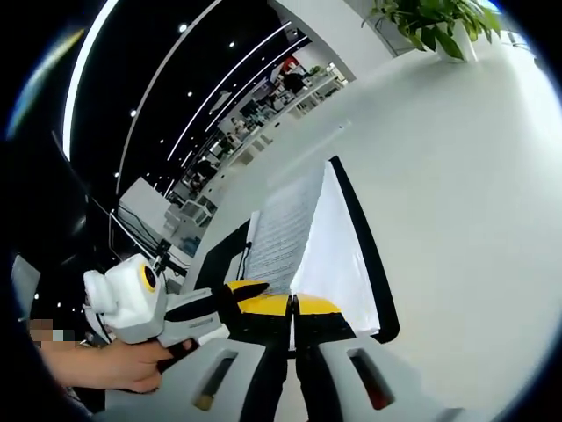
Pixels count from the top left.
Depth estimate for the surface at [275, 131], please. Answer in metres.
2.246 m

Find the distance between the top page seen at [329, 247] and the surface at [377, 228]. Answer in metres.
0.055 m

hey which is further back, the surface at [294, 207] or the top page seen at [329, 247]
the surface at [294, 207]

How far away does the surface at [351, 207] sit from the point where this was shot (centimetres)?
22.1 cm

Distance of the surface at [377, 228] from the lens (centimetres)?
17.6 cm

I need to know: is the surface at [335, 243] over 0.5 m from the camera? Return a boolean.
false

